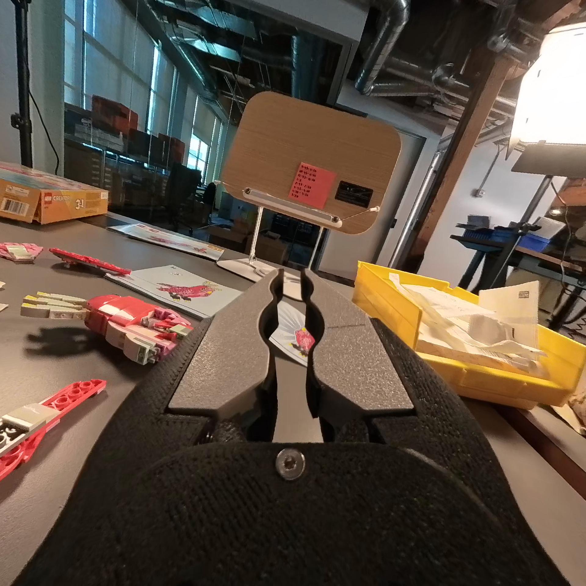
1. distance camera the spot at pixel x=31, y=70
Measure in m.
2.33
2. Range to the spot at pixel x=149, y=178? Measure in m.
4.03
3. Can you tell how much farther the camera is from the spot at pixel x=463, y=99 than from the spot at pixel x=515, y=16? Measure in m.
0.60
4. Say which is nearer to the lens: the spot at pixel x=101, y=99 or the spot at pixel x=48, y=103.
spot at pixel x=48, y=103
5. Give me the range from the camera to the spot at pixel x=323, y=6. Measure in m.
2.20
6. So how far is the spot at pixel x=463, y=99 from the spot at pixel x=515, y=16? Measure in m.
0.64
